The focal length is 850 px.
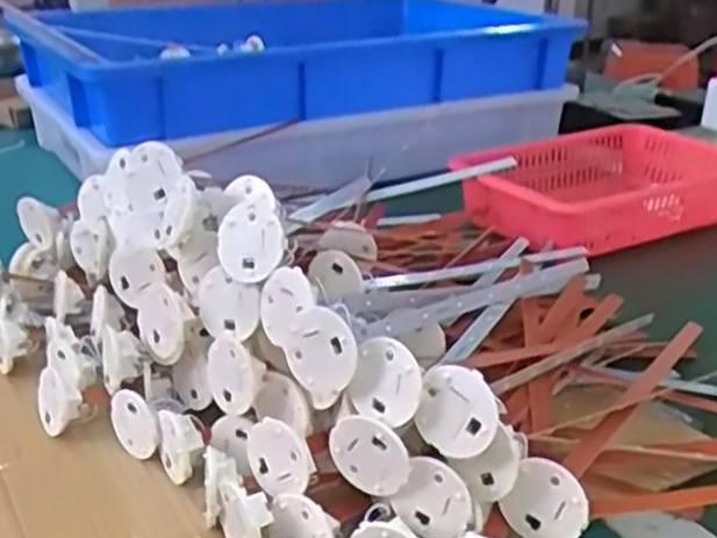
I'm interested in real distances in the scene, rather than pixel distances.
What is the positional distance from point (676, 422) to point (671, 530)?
0.338 ft

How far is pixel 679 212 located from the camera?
74.2 cm

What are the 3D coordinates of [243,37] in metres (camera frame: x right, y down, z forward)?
(-0.135, -0.271, 1.002)

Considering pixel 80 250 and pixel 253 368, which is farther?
pixel 80 250

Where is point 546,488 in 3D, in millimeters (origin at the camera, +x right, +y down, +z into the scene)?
(80, 93, 355)

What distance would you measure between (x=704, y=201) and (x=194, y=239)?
506 mm

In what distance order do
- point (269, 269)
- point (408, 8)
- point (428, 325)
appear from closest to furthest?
point (269, 269) → point (428, 325) → point (408, 8)

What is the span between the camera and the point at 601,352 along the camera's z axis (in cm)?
51.4

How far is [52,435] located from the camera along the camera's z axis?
18.50 inches

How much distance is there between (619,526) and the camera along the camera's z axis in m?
0.398

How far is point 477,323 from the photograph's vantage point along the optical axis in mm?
472

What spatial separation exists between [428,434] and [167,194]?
0.190m

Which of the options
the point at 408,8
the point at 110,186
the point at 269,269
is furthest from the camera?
the point at 408,8

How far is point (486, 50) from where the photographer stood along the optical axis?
2.852 ft

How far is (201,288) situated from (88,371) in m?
0.102

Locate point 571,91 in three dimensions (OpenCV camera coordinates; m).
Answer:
(0.231, -0.193, 0.931)

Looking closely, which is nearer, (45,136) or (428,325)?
(428,325)

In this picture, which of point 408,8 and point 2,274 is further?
point 408,8

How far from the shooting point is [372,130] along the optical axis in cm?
80.0

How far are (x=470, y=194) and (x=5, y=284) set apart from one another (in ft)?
1.302

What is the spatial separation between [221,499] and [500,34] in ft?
2.104

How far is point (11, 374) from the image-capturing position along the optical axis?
52.1cm

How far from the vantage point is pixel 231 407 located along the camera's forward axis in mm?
411
